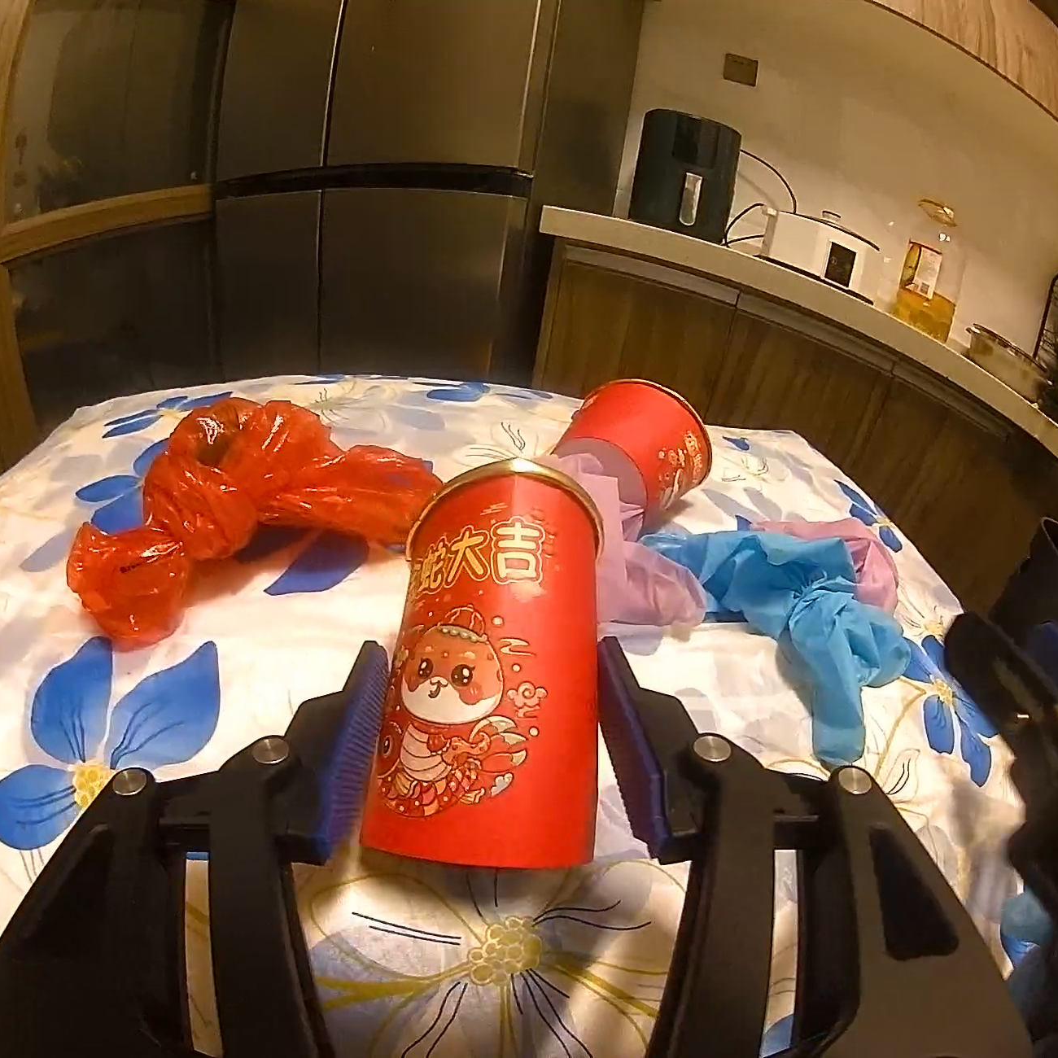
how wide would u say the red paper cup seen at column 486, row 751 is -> About 0.042 m
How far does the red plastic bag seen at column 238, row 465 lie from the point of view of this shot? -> About 0.158 m
